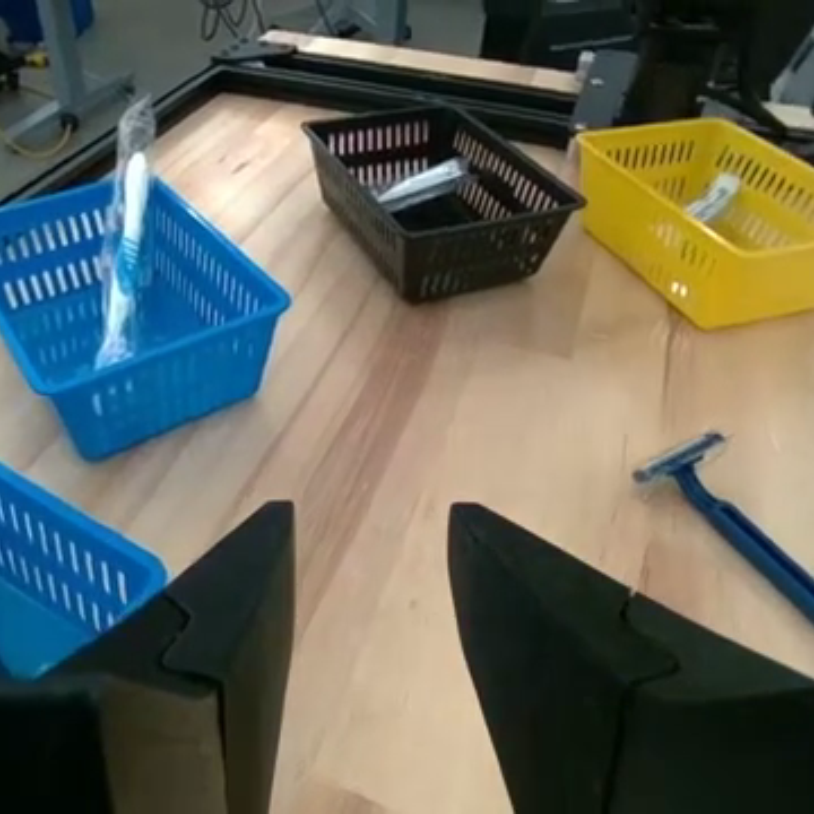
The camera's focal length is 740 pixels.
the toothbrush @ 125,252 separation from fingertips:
11.4 inches
